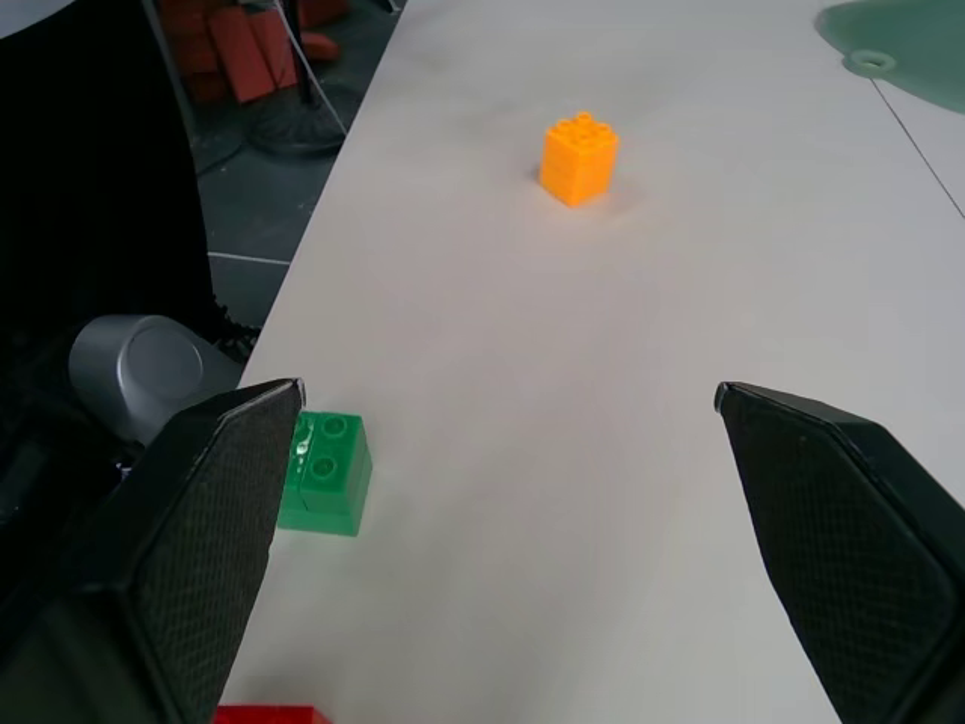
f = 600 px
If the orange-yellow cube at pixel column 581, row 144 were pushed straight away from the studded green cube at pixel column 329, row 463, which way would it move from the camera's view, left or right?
right

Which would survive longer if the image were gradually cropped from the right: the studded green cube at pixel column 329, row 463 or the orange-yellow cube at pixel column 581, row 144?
the studded green cube

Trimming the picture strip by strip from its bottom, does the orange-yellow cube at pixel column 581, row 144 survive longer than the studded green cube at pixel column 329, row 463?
yes

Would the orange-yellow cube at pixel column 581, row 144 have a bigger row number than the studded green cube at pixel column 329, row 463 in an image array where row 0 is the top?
no

